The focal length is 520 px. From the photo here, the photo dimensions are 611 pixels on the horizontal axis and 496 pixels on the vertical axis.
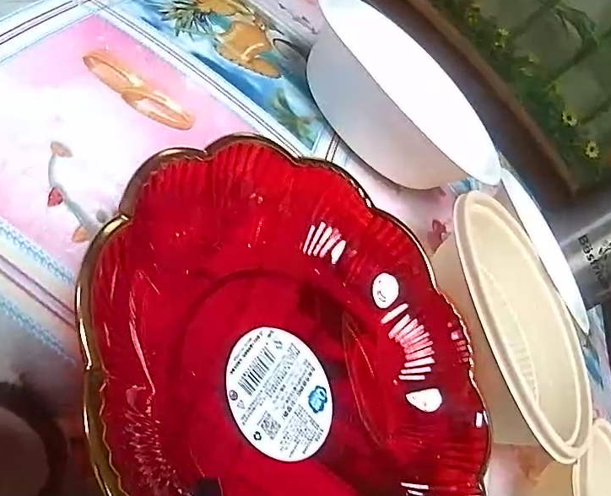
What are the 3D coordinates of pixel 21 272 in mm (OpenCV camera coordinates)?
(-75, 4, 124)

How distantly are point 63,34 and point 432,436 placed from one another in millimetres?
214

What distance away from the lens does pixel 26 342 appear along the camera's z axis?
11.5 centimetres

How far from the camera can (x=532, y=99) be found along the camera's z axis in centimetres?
123.9

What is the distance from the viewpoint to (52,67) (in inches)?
6.95

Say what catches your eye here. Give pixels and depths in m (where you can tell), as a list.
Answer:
- see-through red plate (289, 380)
- table (2, 127): 0.146 m
- white bowl (398, 85)

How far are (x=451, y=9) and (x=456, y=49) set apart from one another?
4.19 inches

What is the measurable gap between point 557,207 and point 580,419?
35.9 centimetres

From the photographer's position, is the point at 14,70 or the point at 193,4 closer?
the point at 14,70

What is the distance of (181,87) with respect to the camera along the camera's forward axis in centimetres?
22.1

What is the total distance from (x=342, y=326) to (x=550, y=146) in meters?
1.319

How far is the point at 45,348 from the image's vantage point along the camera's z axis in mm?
118

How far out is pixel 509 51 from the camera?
118.8 centimetres

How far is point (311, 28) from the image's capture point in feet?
1.276

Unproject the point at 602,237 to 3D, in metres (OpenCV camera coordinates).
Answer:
(0.323, -0.029, 0.496)

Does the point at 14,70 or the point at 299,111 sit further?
the point at 299,111

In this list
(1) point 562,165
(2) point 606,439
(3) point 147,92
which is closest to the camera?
(3) point 147,92

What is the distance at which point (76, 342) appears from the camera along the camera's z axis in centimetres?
12.5
